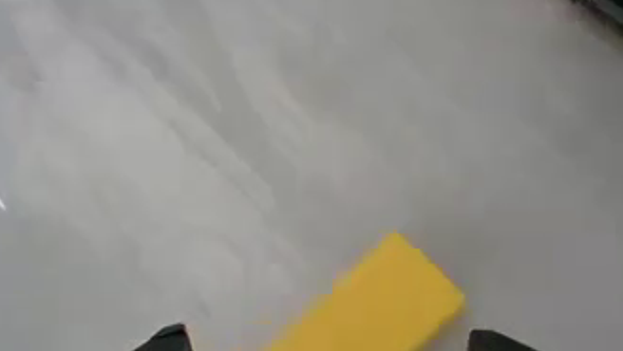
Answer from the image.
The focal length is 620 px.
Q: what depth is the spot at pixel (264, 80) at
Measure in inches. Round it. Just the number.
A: 10
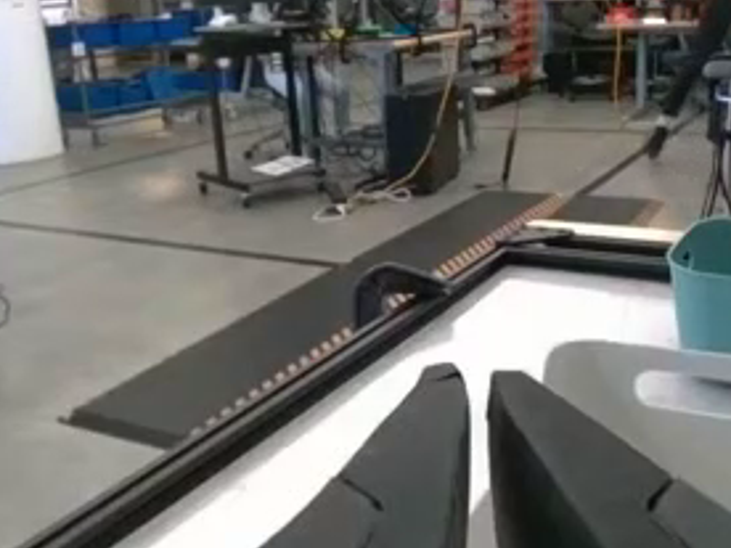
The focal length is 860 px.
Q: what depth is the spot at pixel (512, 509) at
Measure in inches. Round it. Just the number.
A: 4
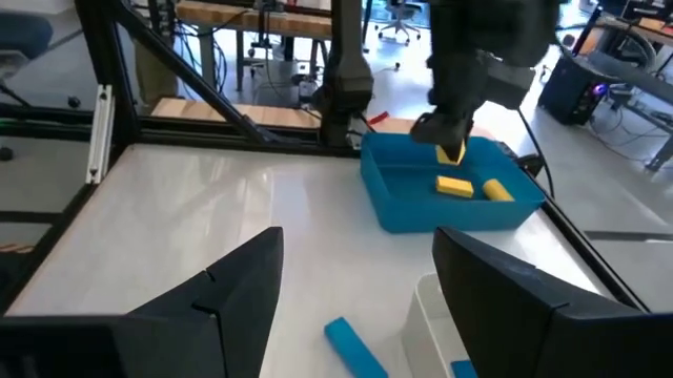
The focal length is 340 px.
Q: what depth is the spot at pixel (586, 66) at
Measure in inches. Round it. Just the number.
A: 112
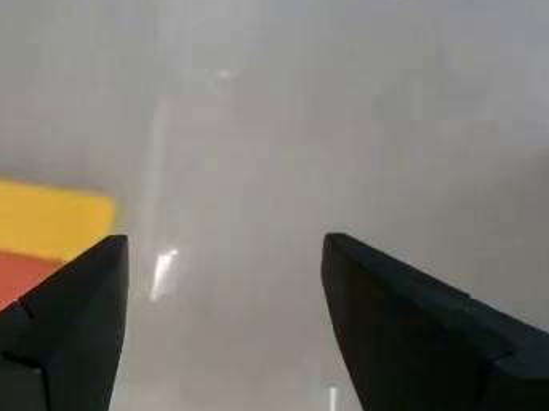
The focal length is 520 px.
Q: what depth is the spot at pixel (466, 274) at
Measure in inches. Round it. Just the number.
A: 9
